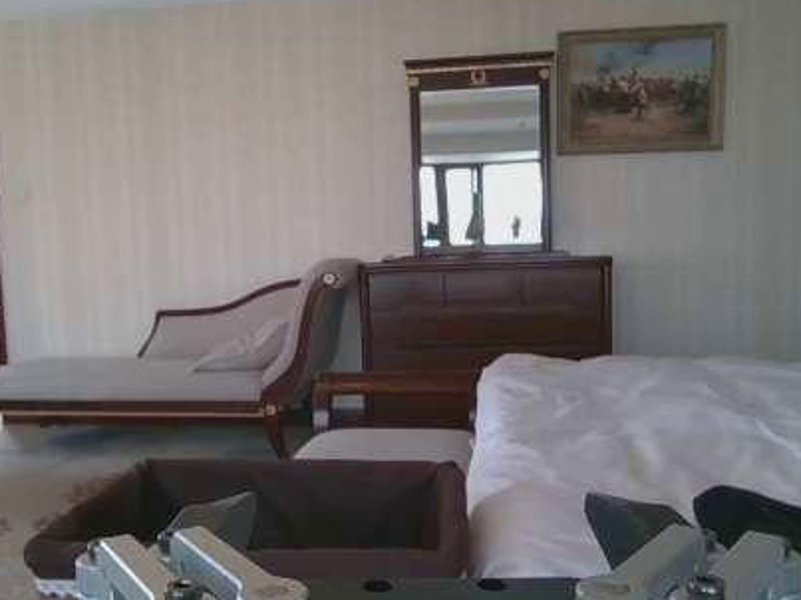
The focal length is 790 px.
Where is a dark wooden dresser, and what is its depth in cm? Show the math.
Pixel: (438, 310)
Edges: (362, 314), (611, 309)
Span in the image = √((611 - 362)² + (314 - 309)²) = 249 px
Physical span ≈ 106.4 cm
Distance from the camera = focal length · physical span / span in the image = 790 · 106.4 / 249 = 337.6 cm
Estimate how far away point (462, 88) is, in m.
3.70
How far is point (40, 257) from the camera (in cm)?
401.3
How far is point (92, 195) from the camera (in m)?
3.96
